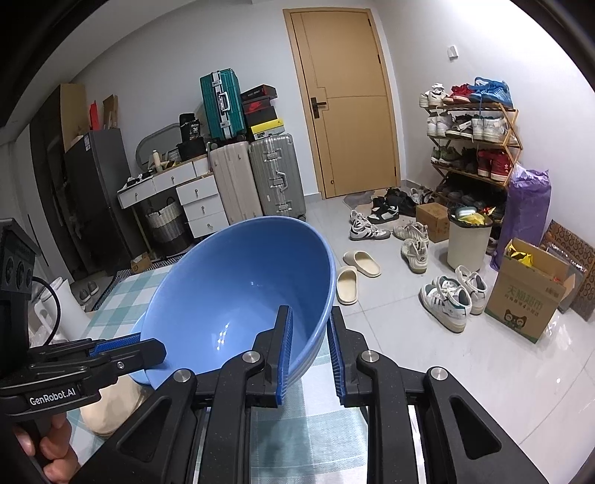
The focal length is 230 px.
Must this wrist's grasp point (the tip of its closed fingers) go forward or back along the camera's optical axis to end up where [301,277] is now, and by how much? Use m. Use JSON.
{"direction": "forward", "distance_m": 0.056}

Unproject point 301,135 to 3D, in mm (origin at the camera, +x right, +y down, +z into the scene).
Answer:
(-82, -1302, 2240)

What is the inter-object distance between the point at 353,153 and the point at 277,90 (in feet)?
3.720

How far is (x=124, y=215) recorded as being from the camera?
179.3 cm

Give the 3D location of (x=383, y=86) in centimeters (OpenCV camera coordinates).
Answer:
(87.1, -196.7, 202.0)

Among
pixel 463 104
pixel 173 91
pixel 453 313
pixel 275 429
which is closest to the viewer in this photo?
pixel 275 429

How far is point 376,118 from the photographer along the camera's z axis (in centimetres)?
222.1

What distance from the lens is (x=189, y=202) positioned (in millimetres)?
1859

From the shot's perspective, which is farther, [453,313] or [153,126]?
[153,126]

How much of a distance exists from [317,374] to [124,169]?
2.894 m

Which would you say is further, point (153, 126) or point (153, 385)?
point (153, 126)

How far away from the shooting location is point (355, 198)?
2462mm

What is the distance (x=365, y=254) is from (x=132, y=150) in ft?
9.064

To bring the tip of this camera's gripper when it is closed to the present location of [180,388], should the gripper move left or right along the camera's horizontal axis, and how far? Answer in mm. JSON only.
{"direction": "left", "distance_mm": 43}

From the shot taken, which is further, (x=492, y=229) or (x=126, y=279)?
(x=492, y=229)

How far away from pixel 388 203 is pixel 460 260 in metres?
0.976

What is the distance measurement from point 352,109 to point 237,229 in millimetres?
2582

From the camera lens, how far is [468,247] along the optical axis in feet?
3.293

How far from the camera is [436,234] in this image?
139.3 cm

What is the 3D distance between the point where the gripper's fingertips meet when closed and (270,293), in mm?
82

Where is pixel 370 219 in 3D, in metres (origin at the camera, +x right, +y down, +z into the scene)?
(0.510, -0.299, 1.827)

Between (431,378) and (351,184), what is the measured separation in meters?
2.735

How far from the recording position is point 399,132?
2.301 metres

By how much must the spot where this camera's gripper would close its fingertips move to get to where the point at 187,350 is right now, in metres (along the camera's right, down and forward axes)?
(-0.101, 0.042, 0.028)

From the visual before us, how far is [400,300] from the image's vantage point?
1.060m

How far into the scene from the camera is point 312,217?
216.8cm

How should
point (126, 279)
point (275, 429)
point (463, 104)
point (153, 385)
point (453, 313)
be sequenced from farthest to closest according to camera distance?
point (463, 104), point (453, 313), point (126, 279), point (275, 429), point (153, 385)
